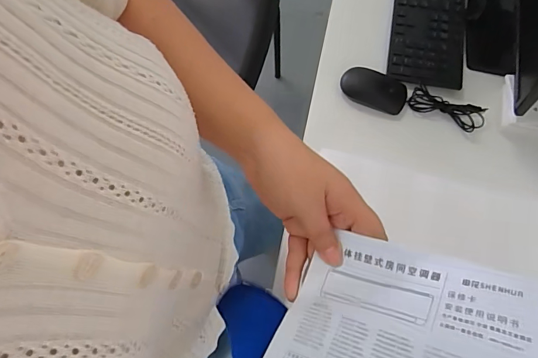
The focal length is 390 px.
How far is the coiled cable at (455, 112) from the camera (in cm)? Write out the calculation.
Endpoints: (408, 97), (484, 123)
Actual span ≈ 13.1 cm
Apparent span = √((484 - 408)² + (123 - 97)²) = 80 px
Depth = focal length × actual span / apparent span = 390 × 13.1 / 80 = 63.9 cm
